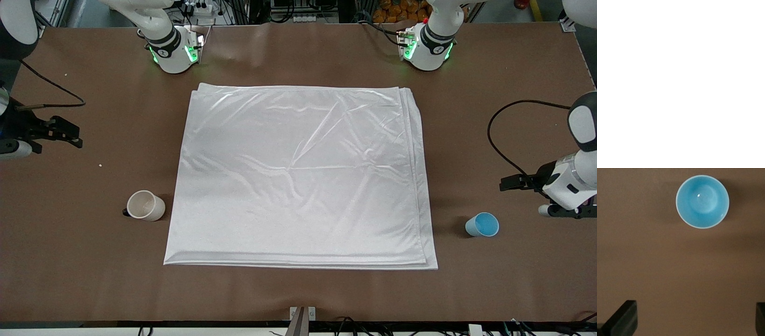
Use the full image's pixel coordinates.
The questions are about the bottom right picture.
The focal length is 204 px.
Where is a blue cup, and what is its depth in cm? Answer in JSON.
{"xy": [703, 201], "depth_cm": 36.6}
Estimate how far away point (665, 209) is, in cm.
37.5
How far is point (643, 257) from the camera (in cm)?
39.6
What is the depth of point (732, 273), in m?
0.405
